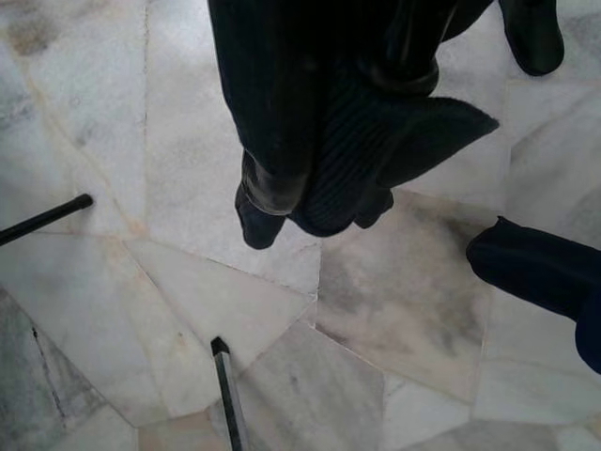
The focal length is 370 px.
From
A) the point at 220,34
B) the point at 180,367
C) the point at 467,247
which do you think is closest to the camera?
the point at 220,34

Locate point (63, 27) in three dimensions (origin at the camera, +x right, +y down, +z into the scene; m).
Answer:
(-0.361, -0.313, 0.567)

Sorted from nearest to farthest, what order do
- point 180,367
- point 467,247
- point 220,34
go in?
point 220,34 < point 467,247 < point 180,367

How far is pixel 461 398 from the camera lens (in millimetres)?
665

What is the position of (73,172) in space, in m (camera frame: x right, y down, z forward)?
(-0.369, -0.097, 0.608)

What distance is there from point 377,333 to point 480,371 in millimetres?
195

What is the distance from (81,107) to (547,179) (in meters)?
0.732

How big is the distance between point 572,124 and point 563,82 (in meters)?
0.062

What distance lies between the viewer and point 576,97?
0.535m

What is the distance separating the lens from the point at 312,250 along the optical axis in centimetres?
62.5

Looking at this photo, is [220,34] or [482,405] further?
[482,405]

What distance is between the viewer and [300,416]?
687mm

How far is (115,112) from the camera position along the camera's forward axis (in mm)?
585

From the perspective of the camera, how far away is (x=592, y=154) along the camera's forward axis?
0.549 metres

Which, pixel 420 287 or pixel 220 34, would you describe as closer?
pixel 220 34

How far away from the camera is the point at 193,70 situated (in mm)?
566

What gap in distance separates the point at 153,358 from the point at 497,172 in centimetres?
66.6

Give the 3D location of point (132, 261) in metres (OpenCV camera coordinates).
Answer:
(-0.285, 0.051, 0.639)

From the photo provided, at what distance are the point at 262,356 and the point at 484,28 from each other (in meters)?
0.627

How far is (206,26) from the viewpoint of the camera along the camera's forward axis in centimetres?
55.4

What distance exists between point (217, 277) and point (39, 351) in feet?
1.194

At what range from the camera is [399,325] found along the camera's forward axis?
0.646 meters
